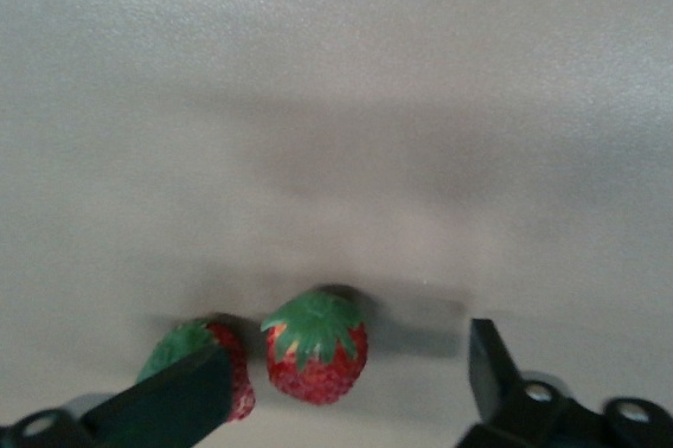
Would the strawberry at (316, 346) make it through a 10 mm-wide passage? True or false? false
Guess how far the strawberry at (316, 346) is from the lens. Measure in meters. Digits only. 0.131
